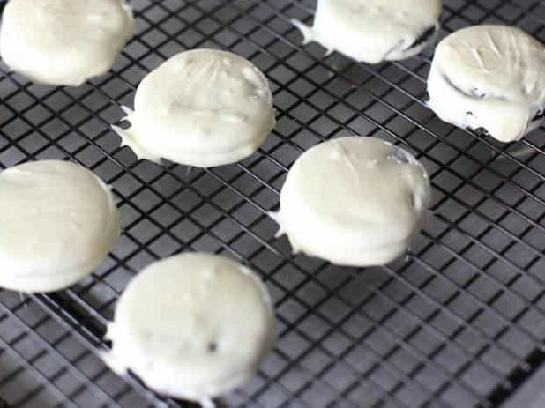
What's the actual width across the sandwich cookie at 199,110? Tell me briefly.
Roughly 4.1 cm.
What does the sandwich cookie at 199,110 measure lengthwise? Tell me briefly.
Somewhere around 5.7 cm.
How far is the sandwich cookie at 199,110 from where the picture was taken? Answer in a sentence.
The camera is 51.2 cm from the sandwich cookie at 199,110.
